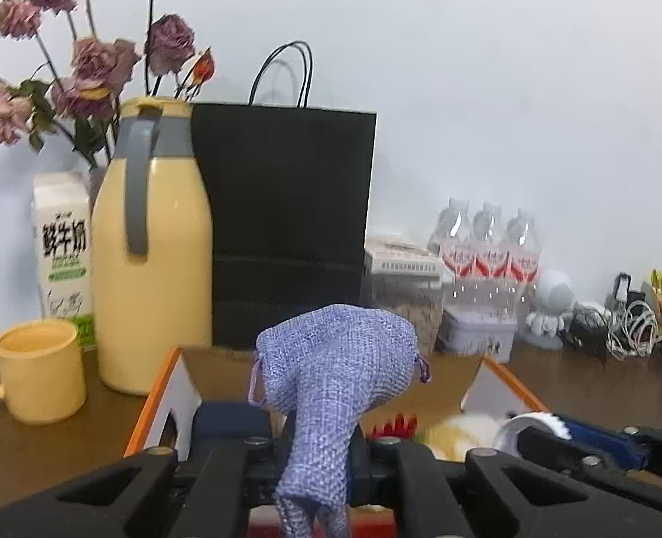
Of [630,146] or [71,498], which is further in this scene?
[630,146]

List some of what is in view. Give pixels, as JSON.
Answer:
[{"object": "purple woven pouch", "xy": [334, 378]}]

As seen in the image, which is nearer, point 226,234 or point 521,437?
point 521,437

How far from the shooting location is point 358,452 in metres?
0.107

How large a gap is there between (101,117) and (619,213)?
0.884 meters

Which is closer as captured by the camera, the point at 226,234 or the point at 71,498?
the point at 71,498

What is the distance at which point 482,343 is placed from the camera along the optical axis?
1.994ft

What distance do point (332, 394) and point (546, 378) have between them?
1.859 ft

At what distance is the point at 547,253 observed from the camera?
73.9 cm

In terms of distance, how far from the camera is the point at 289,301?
1.918 feet

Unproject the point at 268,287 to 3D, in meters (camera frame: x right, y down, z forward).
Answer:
(-0.083, 0.023, 0.579)

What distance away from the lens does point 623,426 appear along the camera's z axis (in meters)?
0.444

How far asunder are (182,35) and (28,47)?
1.249ft

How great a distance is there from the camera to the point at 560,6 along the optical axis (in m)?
0.628

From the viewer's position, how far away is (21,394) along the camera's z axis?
33.8 cm

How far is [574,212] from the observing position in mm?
725

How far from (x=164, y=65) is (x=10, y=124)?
192 mm

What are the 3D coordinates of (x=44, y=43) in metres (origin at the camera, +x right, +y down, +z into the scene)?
(-0.469, -0.390, 0.550)
